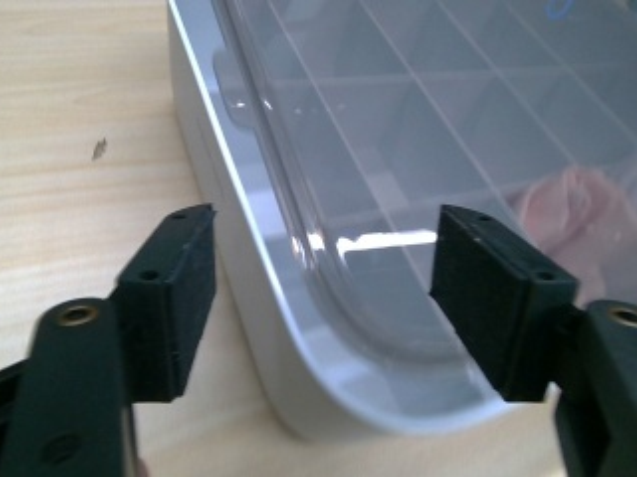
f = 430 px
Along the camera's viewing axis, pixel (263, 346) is 163 millimetres out.
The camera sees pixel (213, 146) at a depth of 156 millimetres.
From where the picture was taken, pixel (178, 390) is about 79 millimetres away.
